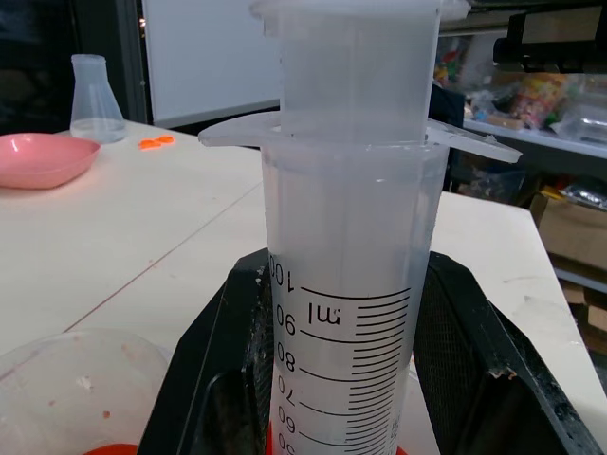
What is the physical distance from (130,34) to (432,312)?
106.8cm

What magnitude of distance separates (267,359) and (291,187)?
3.6 cm

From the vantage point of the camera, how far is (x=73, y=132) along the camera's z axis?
60.9cm

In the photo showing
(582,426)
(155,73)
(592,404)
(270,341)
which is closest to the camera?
(582,426)

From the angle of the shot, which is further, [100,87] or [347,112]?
[100,87]

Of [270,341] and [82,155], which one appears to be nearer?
[270,341]

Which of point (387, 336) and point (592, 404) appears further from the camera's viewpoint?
point (592, 404)

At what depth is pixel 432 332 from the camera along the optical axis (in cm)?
7.6

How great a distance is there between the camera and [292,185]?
0.220 feet

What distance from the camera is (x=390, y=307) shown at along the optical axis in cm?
7.3

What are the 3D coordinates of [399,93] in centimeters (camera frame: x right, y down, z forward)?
(1.7, -2.4, 6.4)

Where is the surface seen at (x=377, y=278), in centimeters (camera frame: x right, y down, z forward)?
(1.4, 0.9, 6.9)

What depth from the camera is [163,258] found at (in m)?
0.373

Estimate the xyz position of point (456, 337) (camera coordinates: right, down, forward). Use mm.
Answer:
(27, 18, 65)

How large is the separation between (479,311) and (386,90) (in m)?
0.042

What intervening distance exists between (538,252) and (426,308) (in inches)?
18.83

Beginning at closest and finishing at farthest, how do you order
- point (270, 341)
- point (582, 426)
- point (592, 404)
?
1. point (582, 426)
2. point (270, 341)
3. point (592, 404)

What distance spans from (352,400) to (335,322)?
0.021 metres

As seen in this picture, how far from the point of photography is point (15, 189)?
458mm

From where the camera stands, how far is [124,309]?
0.308 metres

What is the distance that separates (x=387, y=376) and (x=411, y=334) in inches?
0.42

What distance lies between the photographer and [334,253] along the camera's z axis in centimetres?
6.8

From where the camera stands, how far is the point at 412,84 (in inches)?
2.54
